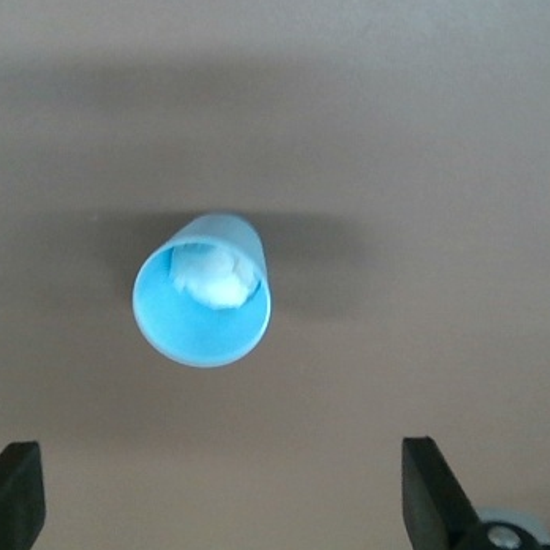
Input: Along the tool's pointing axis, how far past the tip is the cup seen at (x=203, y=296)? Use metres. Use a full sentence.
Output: For the fingertips to be even with the cup seen at (x=203, y=296), the arm must advance 0.232 m.
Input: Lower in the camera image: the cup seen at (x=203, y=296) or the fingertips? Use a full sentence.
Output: In the camera image, the fingertips appear lower than the cup seen at (x=203, y=296).
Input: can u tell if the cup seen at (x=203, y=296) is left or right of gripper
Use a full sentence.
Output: Compared with the jaws, the cup seen at (x=203, y=296) is off to the left.
